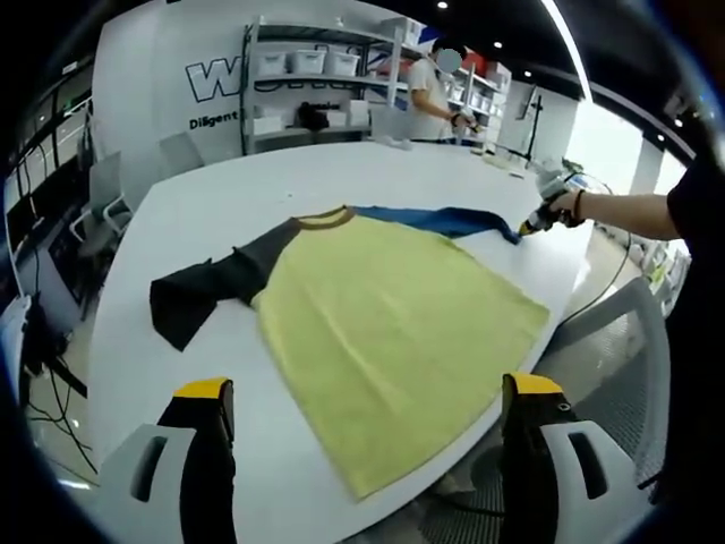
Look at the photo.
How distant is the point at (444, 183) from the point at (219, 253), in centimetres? about 70.3 cm
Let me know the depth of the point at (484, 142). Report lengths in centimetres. about 369.4 cm
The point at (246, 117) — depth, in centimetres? about 187.3 cm
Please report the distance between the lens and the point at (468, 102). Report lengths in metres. about 2.808 m
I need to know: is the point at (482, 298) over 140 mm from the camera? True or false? true
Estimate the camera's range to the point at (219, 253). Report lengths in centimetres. about 35.9 cm
